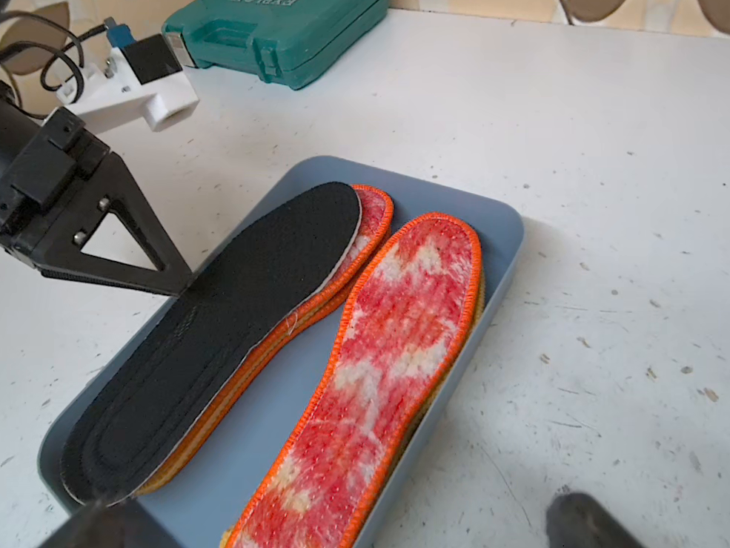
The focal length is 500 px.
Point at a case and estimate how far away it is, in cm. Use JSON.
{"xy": [282, 18], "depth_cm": 56.3}
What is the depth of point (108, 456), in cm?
28.0
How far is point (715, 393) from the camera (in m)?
0.25
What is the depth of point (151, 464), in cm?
27.1
